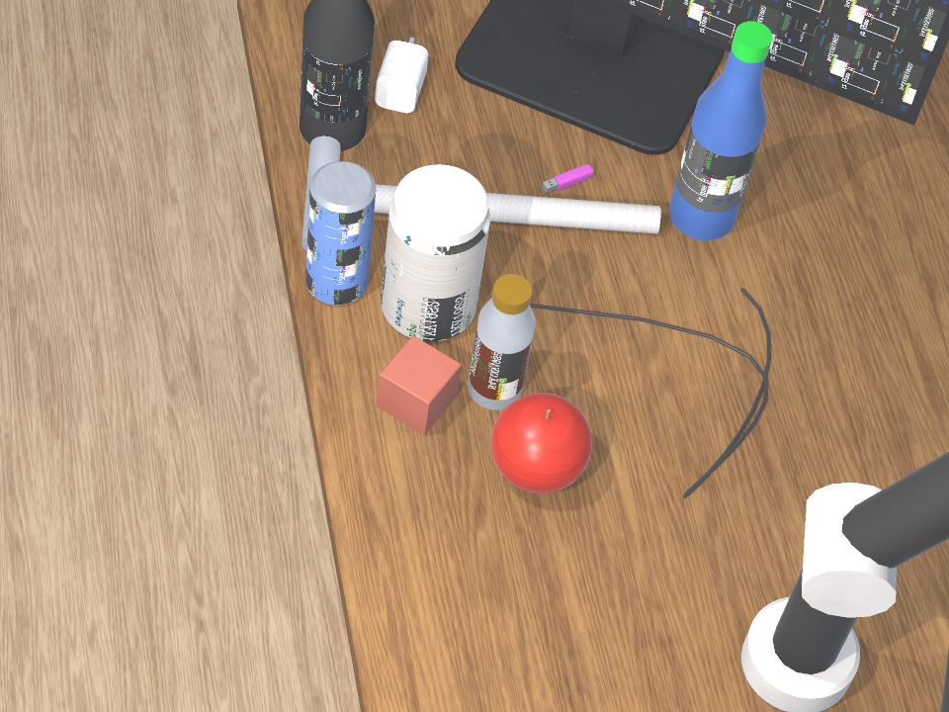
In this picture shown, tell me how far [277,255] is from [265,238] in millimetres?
30

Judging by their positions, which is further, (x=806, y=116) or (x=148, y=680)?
(x=148, y=680)

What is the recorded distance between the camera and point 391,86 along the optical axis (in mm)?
1922

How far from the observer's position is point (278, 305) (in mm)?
2634

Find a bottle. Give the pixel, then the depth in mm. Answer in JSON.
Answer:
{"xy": [502, 344], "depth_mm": 1698}

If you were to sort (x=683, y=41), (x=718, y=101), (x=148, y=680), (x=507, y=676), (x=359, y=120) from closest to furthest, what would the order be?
(x=507, y=676)
(x=718, y=101)
(x=359, y=120)
(x=683, y=41)
(x=148, y=680)

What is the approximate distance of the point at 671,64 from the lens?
199.9 cm

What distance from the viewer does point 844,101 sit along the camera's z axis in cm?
200.6

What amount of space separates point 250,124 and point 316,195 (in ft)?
3.616

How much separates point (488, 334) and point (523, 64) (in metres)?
0.381

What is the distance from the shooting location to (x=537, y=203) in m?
1.870

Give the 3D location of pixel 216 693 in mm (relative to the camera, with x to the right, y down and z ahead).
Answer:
(-279, 366, 2334)

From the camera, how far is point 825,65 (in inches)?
74.05

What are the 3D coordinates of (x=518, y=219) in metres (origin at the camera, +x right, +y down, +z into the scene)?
(0.038, -0.119, 1.872)

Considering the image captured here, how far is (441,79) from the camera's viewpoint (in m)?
1.975

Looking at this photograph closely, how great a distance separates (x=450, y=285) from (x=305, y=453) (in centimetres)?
81.7

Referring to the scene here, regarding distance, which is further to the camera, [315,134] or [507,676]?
[315,134]

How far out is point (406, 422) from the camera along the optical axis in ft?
5.760
